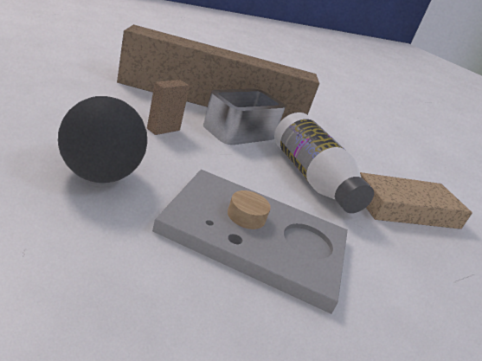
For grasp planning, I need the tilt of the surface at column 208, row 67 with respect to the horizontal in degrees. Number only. 90
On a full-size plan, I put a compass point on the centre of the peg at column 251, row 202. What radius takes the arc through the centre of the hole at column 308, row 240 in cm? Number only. 4.9
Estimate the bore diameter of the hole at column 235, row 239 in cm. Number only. 1.1
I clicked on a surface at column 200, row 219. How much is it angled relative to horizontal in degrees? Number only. 0
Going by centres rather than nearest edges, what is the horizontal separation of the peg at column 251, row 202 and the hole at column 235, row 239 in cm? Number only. 3.1
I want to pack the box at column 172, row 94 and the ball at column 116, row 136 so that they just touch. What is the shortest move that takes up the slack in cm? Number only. 6.2
